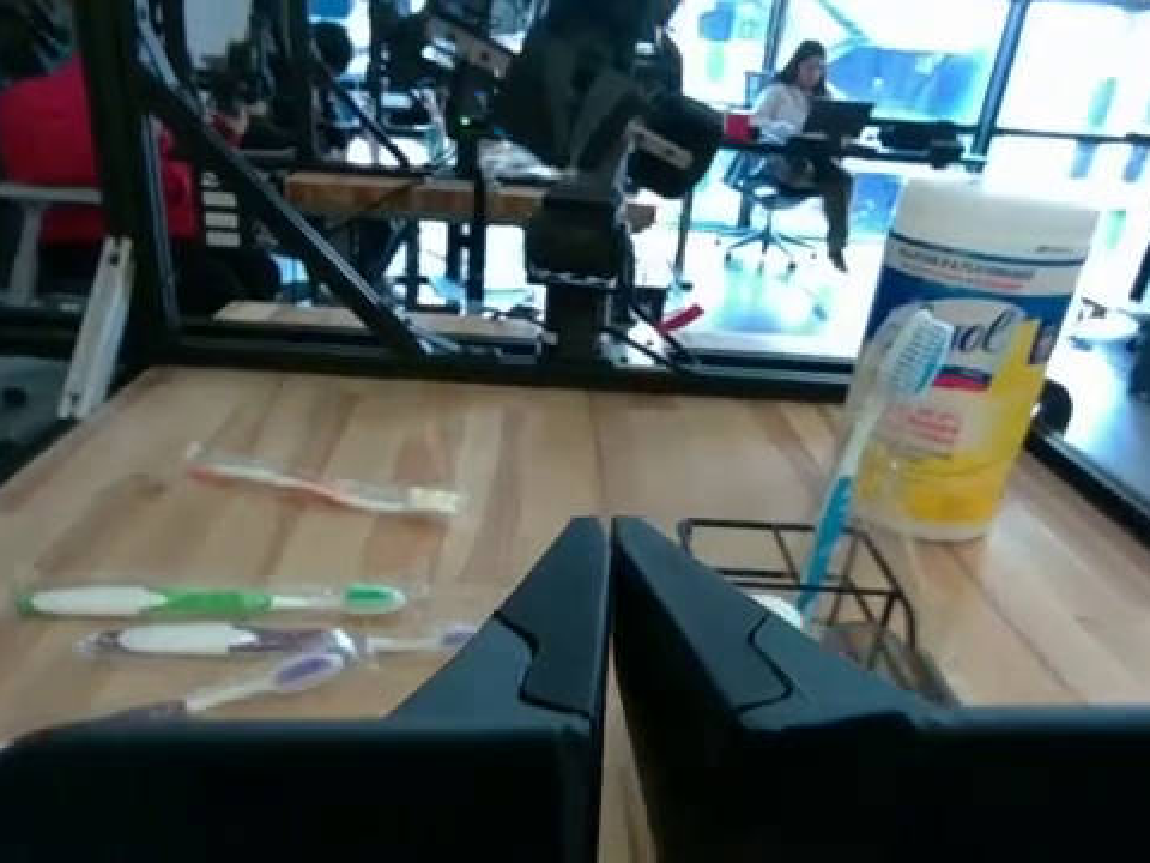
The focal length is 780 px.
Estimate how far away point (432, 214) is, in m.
1.610
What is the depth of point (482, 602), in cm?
40.4
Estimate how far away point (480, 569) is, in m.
0.430
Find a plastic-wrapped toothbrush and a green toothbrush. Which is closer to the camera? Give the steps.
Plastic-wrapped toothbrush: pixel (212, 466), depth ≈ 51.0 cm
Green toothbrush: pixel (97, 600), depth ≈ 37.8 cm
Depths: 37.8 < 51.0
Closer to the camera: green toothbrush
